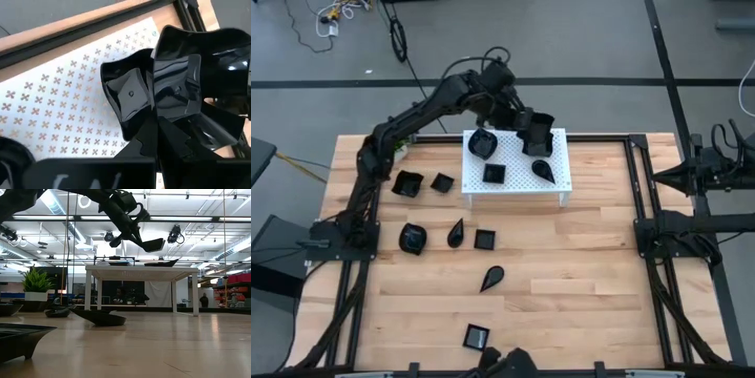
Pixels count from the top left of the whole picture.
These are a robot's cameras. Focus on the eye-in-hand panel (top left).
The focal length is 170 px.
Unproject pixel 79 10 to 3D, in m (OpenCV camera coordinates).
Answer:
(-0.085, -0.156, 0.325)

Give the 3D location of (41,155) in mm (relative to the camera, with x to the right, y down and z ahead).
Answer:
(-81, 59, 172)

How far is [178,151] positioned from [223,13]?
261.1 cm

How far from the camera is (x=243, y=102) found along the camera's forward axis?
0.462 metres

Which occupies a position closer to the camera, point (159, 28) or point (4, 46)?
point (4, 46)

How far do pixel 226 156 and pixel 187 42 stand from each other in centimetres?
58.1

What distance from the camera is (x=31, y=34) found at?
0.281m

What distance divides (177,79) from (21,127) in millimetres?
146

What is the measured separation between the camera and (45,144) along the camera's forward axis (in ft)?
0.571

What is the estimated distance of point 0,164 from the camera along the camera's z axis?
5.03 inches

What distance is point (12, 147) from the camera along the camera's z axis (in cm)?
14.0

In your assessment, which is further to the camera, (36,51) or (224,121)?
(36,51)

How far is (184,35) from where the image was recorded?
0.381 feet

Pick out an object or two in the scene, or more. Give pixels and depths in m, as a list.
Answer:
- held plate [203,63]: 0.124 m

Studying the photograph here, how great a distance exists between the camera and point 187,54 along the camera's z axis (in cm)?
12.1

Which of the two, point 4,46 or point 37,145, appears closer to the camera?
point 37,145

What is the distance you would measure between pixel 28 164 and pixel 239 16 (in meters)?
2.984

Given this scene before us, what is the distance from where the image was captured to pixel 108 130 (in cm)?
20.5
